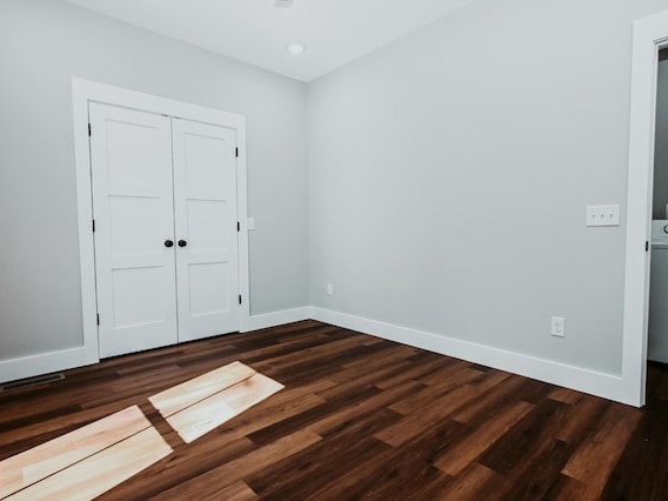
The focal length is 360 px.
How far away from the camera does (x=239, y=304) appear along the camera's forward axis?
378cm

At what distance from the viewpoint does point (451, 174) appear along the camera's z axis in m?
2.86

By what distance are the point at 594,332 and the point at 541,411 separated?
62cm

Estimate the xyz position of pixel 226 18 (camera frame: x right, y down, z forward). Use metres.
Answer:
(-0.85, -1.86, 2.94)

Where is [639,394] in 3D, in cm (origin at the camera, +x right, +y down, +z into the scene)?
(174, 82, 198)

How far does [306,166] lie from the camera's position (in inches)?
168

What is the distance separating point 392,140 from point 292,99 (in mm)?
1453

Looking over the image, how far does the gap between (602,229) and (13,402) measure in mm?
3729

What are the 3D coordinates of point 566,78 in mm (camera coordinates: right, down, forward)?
(1471, -1090, 2224)

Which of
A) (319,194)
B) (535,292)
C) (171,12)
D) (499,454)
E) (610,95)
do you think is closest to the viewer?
(499,454)

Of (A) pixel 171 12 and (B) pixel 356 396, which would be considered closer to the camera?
(B) pixel 356 396

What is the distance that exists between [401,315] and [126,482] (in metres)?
2.35

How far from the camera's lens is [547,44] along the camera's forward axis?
229 cm

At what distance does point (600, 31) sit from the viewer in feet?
6.81

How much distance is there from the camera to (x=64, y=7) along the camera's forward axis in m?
2.77

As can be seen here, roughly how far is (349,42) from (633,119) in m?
2.35

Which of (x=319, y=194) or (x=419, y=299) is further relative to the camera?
(x=319, y=194)

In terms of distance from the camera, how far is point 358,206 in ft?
12.2

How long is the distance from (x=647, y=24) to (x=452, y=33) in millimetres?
1283

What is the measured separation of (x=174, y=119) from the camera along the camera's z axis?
3311mm

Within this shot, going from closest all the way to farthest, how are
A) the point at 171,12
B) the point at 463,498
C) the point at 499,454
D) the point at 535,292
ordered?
1. the point at 463,498
2. the point at 499,454
3. the point at 535,292
4. the point at 171,12

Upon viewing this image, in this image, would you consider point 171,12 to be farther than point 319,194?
No

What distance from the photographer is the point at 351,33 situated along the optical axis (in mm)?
3148
